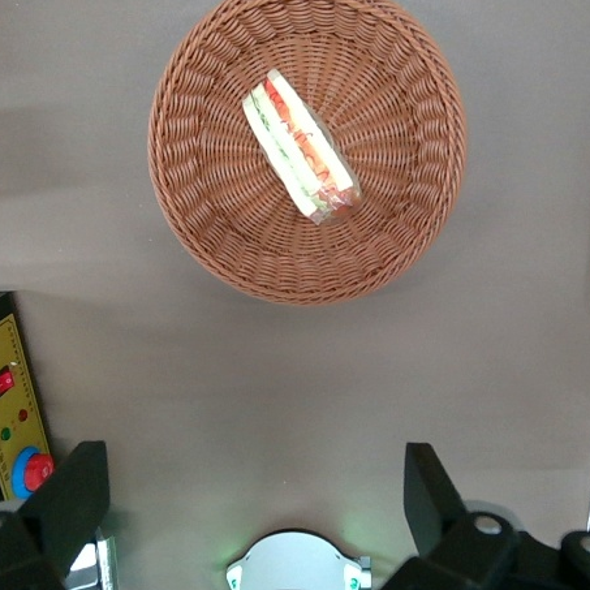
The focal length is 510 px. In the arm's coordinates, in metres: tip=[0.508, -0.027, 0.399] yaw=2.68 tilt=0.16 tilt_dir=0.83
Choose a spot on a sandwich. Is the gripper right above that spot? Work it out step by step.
Sandwich: at (300, 149)
Spot straight below the gripper: (299, 223)
Offset right in the picture: about 0.004 m
Offset up in the picture: about 0.080 m
Picture right, in the arm's axes = (cos(yaw), sin(yaw)) = (cos(2.68), sin(2.68)) = (-0.895, 0.445)
Picture up, in the arm's axes = (-sin(yaw), cos(yaw)) = (-0.445, -0.895)
Move = offset right * picture right + offset up * picture up = 0.004 * (-0.895, 0.445) + 0.080 * (-0.445, -0.895) = (-0.039, -0.070) m
Goal = tip + move = (0.508, -0.027) + (-0.039, -0.070) = (0.469, -0.097) m
Distance to move = sqrt((-0.039)^2 + (-0.070)^2) = 0.080 m
Lined up (within 0.02 m)? 0.080 >= 0.02, so no
